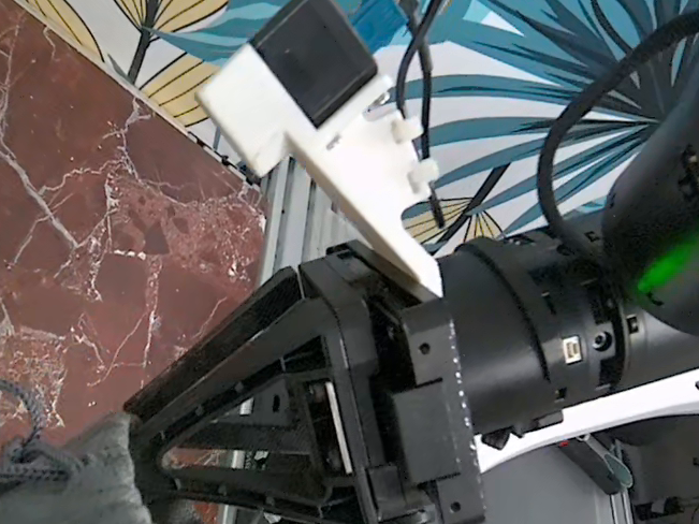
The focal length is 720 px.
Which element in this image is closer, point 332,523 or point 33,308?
point 332,523

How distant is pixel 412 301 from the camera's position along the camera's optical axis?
212 millimetres

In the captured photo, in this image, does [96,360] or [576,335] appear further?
[96,360]

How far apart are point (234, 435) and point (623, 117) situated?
557mm

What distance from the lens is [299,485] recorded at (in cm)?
21.6

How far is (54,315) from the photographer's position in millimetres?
445

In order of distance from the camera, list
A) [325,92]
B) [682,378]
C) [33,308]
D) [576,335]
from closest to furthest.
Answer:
[325,92], [576,335], [682,378], [33,308]

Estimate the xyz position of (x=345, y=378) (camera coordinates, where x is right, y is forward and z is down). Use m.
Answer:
(-0.003, 0.203, 0.031)

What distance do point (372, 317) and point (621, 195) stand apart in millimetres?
76

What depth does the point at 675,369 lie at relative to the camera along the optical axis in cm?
24.2

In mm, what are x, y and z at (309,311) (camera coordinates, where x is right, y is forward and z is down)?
(-13, 205, 14)

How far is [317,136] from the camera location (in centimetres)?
20.0

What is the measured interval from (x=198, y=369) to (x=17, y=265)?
26.0 centimetres

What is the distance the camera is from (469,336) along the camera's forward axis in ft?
0.746

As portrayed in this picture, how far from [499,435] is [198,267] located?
0.367 metres

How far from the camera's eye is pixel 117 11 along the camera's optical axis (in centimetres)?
61.0

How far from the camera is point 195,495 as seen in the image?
0.708 ft

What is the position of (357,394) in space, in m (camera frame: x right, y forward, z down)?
(0.001, 0.205, 0.035)

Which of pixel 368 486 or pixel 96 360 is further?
pixel 96 360

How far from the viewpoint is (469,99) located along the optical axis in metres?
0.669

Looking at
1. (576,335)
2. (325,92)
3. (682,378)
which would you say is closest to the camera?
(325,92)

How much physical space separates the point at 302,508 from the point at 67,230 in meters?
0.337

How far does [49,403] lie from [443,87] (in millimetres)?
420
